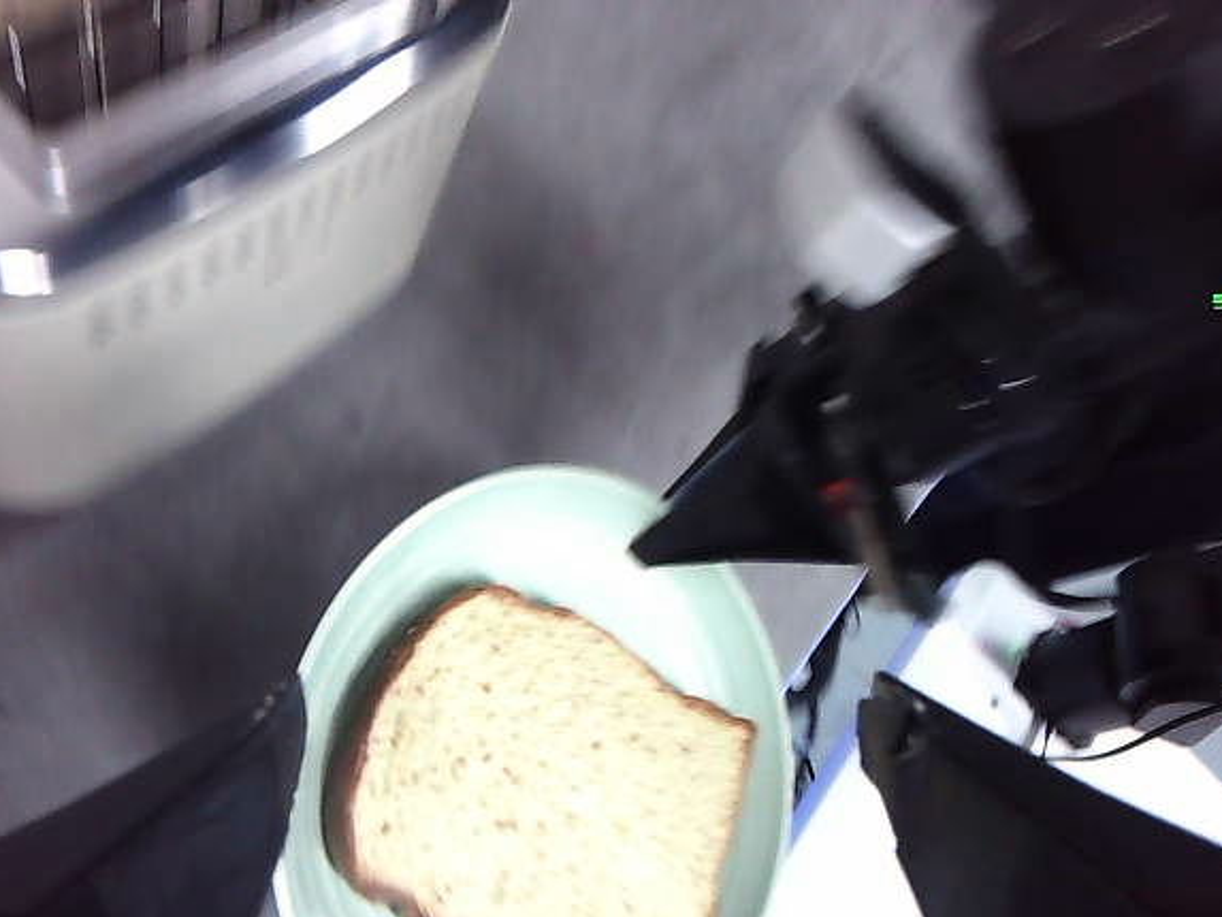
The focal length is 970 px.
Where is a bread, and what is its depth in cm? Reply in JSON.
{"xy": [532, 794], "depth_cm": 27.6}
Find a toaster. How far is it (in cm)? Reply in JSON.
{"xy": [156, 197], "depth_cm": 27.9}
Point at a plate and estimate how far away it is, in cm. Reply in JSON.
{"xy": [544, 532], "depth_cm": 33.0}
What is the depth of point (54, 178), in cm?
26.9
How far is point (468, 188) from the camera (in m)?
0.543
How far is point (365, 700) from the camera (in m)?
0.286
